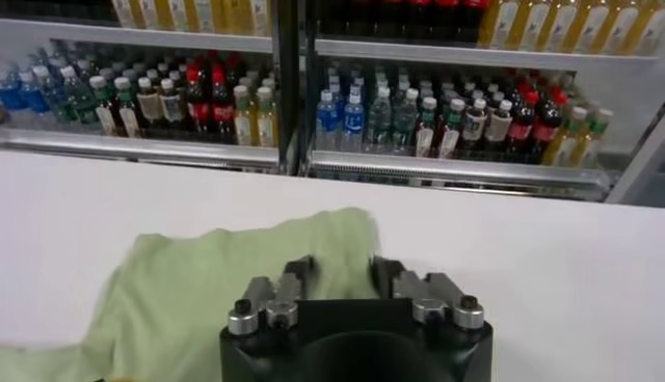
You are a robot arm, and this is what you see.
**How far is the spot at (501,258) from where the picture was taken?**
I'd say 23.0cm.

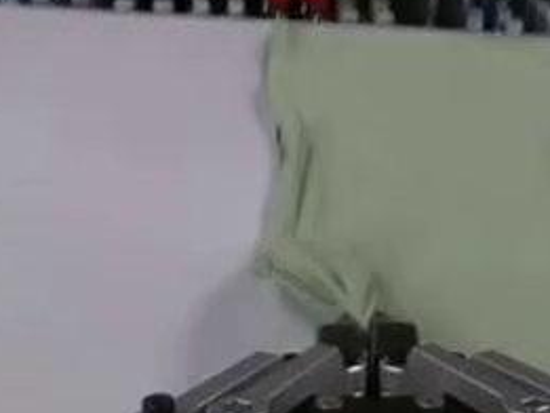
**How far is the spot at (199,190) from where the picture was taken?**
I'd say 39.6cm.

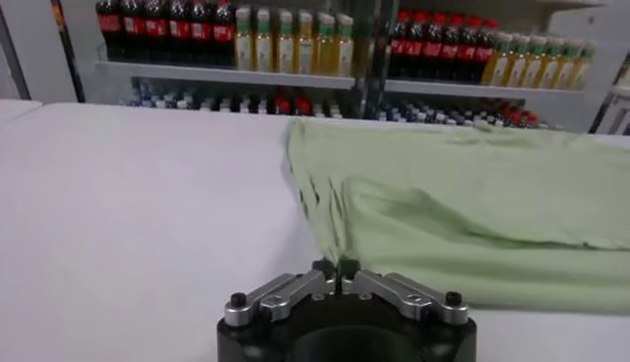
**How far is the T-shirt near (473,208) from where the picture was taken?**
I'd say 32.1cm.

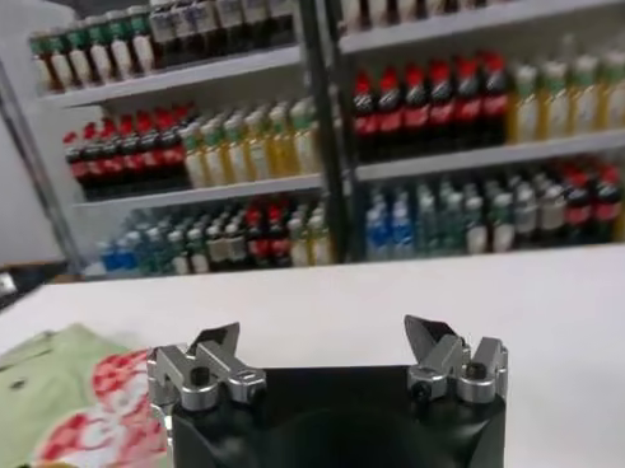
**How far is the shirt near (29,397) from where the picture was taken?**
I'd say 41.6cm.

